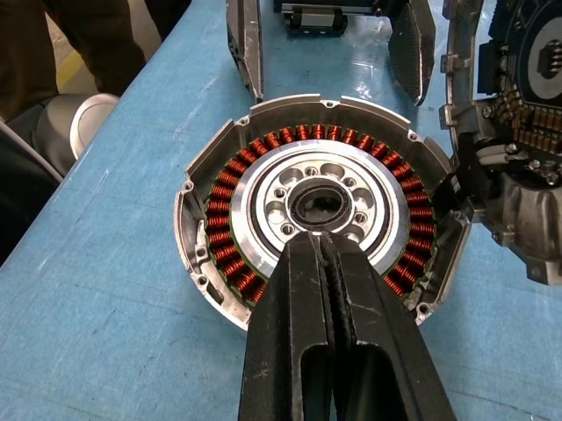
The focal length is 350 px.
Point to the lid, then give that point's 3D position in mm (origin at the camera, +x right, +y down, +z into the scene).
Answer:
(513, 132), at (69, -23, 100)

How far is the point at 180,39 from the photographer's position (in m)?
0.234

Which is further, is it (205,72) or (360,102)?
(205,72)

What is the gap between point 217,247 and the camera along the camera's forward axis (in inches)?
4.90

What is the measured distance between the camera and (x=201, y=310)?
0.144 meters

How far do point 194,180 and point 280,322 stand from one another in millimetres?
84

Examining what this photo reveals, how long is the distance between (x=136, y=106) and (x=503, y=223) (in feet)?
0.634

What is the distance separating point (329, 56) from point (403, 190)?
0.133 metres

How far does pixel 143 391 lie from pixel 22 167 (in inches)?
9.71

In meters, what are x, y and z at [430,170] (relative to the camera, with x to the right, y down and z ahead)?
(0.061, -0.016, 0.137)

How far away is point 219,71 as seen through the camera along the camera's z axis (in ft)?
0.718

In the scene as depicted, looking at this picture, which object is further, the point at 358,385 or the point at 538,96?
the point at 538,96

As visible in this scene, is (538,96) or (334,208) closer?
(538,96)

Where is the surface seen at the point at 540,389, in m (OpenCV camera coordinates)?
(0.101, 0.069, 0.131)

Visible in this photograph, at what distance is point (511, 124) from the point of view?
0.102m

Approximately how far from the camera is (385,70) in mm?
220

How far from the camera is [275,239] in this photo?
11.5 cm

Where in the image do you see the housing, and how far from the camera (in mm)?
[316, 206], 119 mm

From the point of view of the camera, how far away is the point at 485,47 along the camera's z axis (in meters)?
0.109
